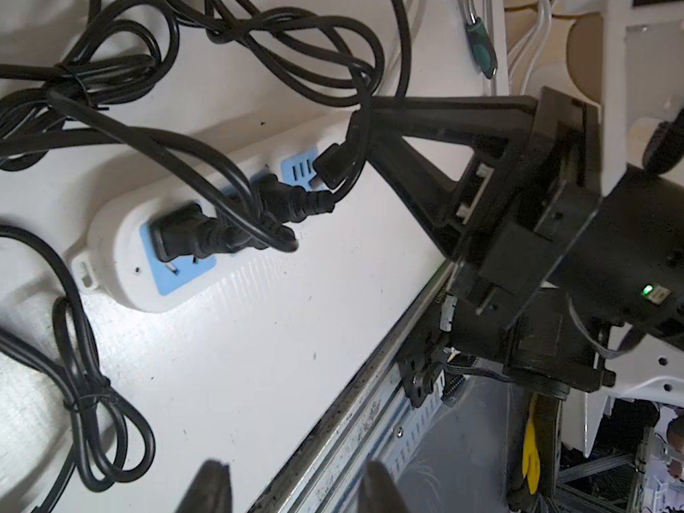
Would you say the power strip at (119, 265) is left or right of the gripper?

left

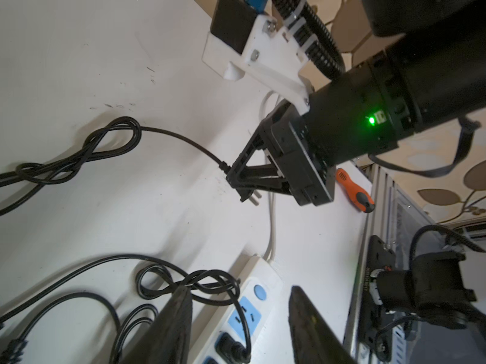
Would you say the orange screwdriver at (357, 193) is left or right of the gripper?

right

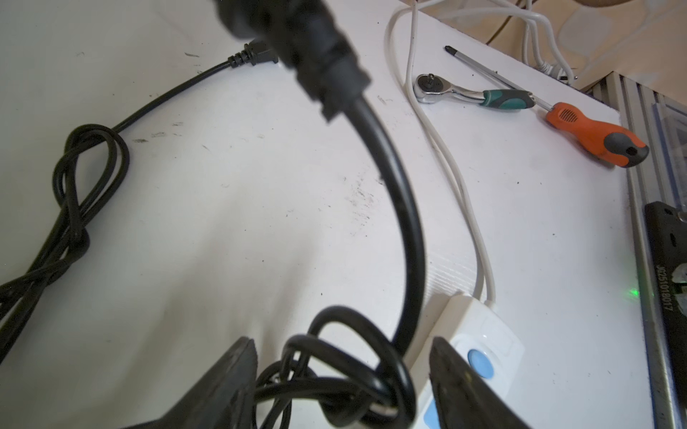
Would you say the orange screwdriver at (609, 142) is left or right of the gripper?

right

